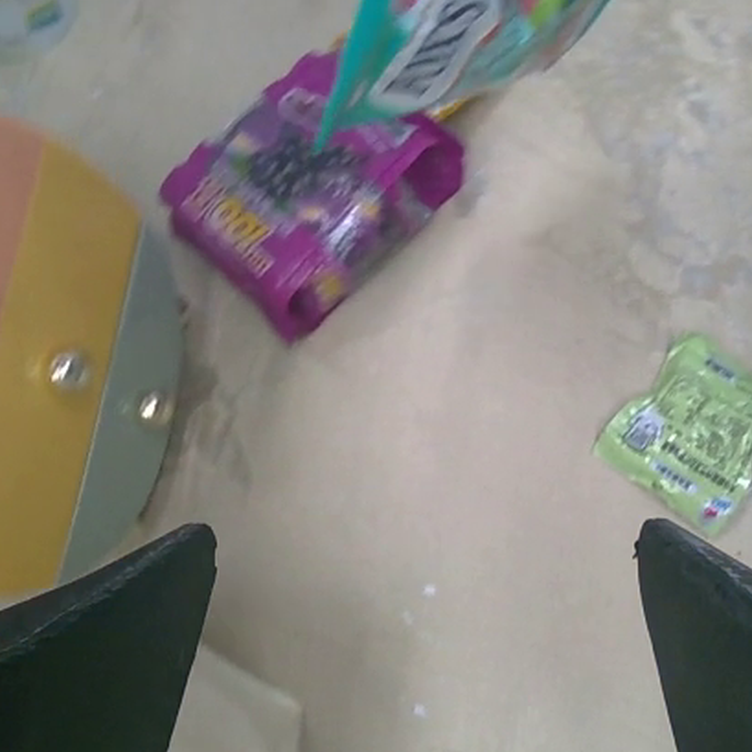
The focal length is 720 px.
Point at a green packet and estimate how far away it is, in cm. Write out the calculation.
Position in the image: (688, 438)
Edge pixels: (654, 492), (744, 366)
Size in the image = sqrt((744 - 654)^2 + (492 - 366)^2) = 155 px
Real size ≈ 10.0 cm
Depth = focal length * real size / size in the image = 720 * 10.0 / 155 = 46.5 cm
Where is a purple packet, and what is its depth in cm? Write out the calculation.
Position in the image: (296, 219)
Edge pixels: (247, 112), (383, 257)
Size in the image = sqrt((383 - 247)^2 + (257 - 112)^2) = 199 px
Real size ≈ 13.2 cm
Depth = focal length * real size / size in the image = 720 * 13.2 / 199 = 47.8 cm
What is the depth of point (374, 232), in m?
0.453
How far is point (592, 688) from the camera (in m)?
0.422
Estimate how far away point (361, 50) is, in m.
0.290
